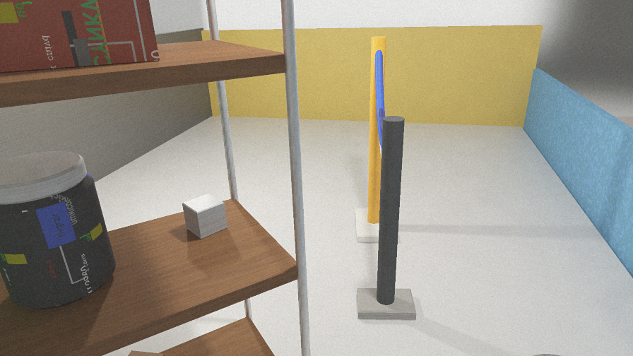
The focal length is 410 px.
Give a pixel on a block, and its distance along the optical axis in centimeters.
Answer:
(205, 215), 41.4 centimeters

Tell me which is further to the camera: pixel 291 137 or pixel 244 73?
pixel 291 137

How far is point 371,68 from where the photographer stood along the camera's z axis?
0.689 m

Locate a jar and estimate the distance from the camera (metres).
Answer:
(51,231), 0.304 metres

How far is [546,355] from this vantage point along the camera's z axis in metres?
0.473

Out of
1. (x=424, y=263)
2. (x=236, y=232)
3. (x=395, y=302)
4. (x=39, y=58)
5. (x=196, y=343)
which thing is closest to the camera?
(x=39, y=58)

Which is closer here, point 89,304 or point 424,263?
point 89,304

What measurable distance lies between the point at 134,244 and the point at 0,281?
112 mm

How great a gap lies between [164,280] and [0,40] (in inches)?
8.37

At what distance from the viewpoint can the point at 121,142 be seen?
45.48 inches

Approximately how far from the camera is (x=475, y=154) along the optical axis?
3.841 feet

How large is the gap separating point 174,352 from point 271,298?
0.160 metres

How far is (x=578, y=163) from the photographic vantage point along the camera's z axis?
0.908m

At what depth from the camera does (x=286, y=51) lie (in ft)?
0.965

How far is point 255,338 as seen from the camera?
53.9 centimetres

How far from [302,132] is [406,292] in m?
0.886

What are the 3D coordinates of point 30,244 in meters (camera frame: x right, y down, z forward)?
(-0.208, 0.048, 0.300)

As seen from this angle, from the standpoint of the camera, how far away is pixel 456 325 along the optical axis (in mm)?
567

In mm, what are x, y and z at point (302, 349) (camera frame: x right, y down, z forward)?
(-14, 169, 407)
